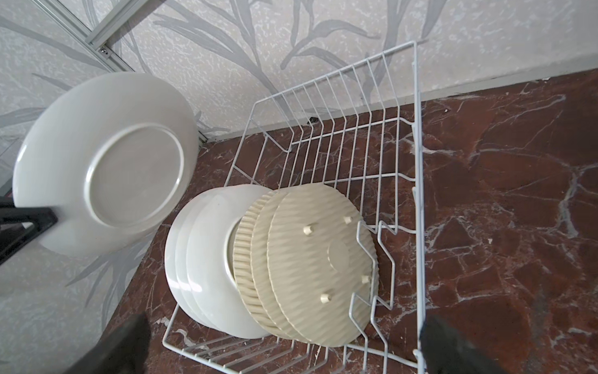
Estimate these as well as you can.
Quick one: depth of the surface at 145,165? Round it.
29cm.

Quick one: depth of the surface at 518,344? Round it.
30cm.

Quick one: depth of the surface at 314,294? Round it.
31cm.

Quick one: depth of the surface at 323,316? Round it.
31cm.

